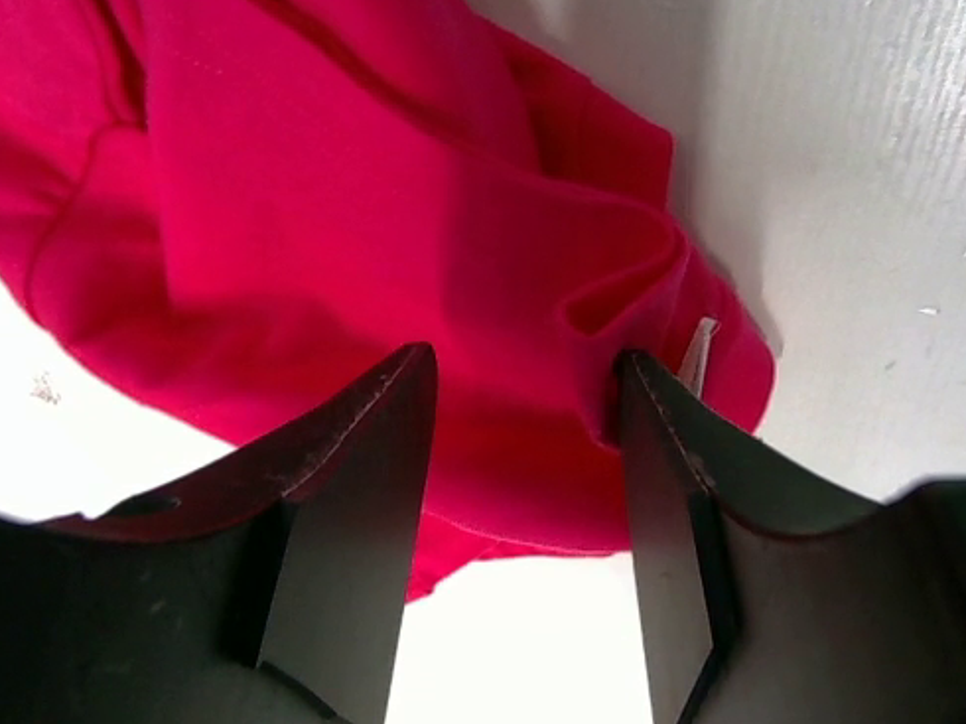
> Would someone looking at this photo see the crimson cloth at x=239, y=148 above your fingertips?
Yes.
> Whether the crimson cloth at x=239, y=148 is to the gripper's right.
no
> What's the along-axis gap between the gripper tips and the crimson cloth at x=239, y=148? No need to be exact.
Along where the gripper points, the separation between its tips and the crimson cloth at x=239, y=148 is 4 cm.
